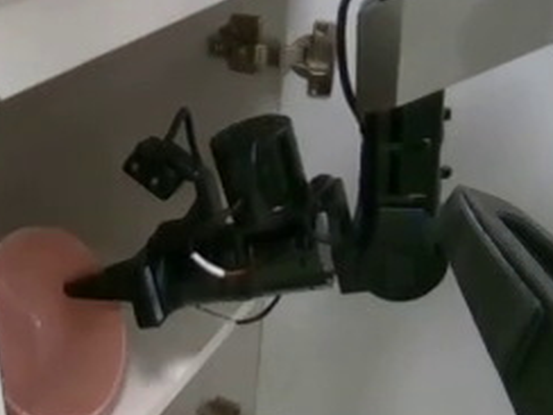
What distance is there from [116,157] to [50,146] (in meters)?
0.079

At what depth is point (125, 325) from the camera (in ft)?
1.872

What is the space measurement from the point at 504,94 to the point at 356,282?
204 millimetres

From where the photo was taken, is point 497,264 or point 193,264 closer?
point 497,264

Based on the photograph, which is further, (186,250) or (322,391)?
(322,391)

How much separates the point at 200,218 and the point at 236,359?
27.4 cm

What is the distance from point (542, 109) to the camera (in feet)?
1.986

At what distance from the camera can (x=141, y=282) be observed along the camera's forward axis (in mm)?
519

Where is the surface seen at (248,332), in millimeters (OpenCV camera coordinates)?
(-29, 124, 740)

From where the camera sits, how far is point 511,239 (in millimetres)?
127

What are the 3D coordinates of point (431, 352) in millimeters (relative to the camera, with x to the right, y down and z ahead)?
(137, 133, 707)

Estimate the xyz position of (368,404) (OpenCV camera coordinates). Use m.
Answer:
(0.087, 0.193, 0.744)

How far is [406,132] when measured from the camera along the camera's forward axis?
0.453m

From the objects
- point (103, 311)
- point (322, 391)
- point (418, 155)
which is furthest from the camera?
point (322, 391)

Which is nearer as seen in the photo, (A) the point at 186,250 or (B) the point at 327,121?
(A) the point at 186,250

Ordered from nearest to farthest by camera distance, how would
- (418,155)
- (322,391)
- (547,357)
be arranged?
1. (547,357)
2. (418,155)
3. (322,391)

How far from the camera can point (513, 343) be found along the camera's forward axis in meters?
0.119

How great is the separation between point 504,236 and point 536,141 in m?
0.514

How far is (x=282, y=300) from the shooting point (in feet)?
2.347

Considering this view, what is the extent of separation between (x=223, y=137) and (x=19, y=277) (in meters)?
0.189

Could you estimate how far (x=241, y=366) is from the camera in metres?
0.760

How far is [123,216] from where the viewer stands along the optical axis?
740 mm

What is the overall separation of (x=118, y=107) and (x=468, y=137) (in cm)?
30.1
